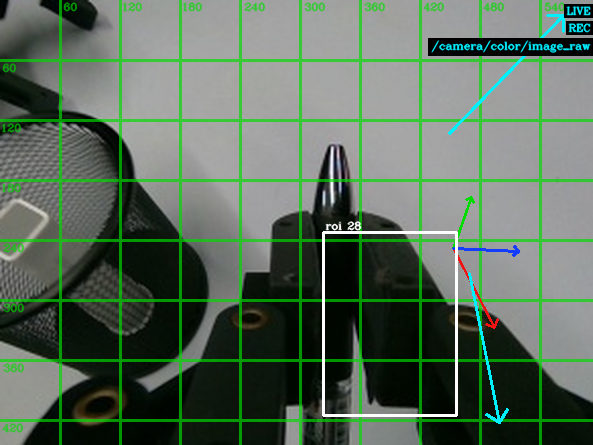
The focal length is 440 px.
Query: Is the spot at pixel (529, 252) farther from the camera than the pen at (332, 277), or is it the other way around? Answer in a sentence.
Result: The spot at pixel (529, 252) is further away.
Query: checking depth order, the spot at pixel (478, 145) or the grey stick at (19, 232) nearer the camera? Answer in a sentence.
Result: The grey stick at (19, 232) is the nearer one.
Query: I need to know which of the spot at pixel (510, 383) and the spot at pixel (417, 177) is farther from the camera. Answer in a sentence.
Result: The spot at pixel (417, 177) is deeper.
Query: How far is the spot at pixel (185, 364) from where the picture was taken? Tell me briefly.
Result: Somewhere near 21.6 cm.
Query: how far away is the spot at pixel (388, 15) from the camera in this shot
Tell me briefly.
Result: Roughly 32.1 cm.
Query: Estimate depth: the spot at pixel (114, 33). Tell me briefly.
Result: 35.4 cm, roughly.
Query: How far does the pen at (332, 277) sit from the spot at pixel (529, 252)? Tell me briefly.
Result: Best guess: 16.4 cm.
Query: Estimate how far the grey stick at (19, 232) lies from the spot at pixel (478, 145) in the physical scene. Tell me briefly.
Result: Somewhere around 23.2 cm.
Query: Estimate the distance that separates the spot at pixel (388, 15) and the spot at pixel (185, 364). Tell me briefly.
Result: Roughly 27.3 cm in a straight line.
